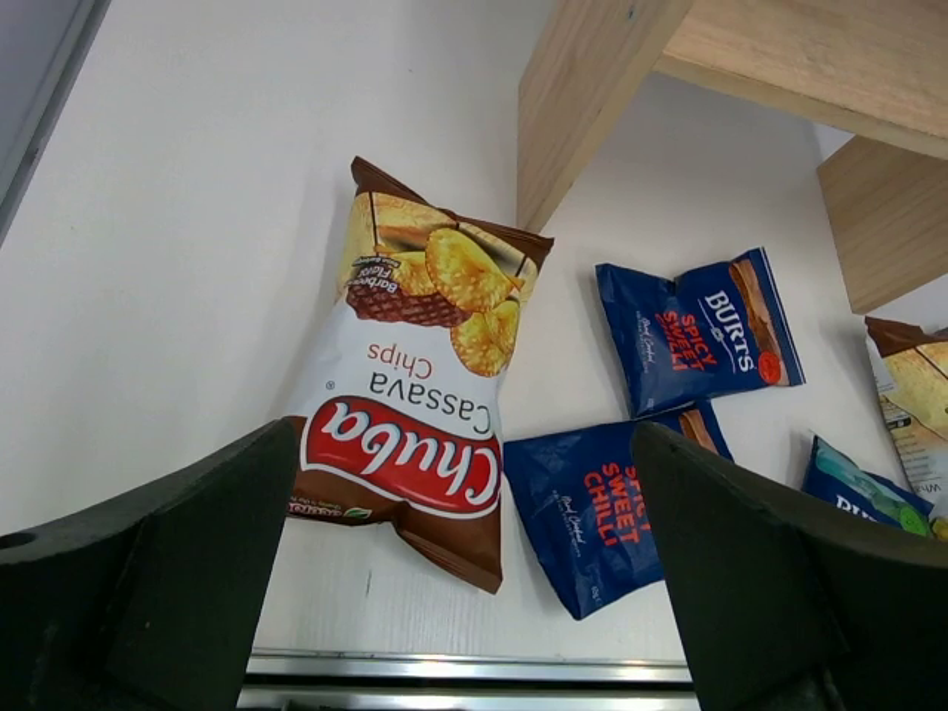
In this image, is the blue bag located at (696, 336) less than 23 centimetres from the tips of the fingers? Yes or no? Answer: No
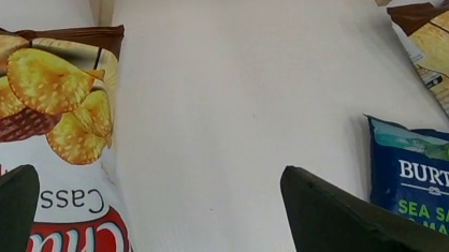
In this image, is the blue bag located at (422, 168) less than 80 centimetres from the tips of the fingers? Yes or no? Answer: Yes
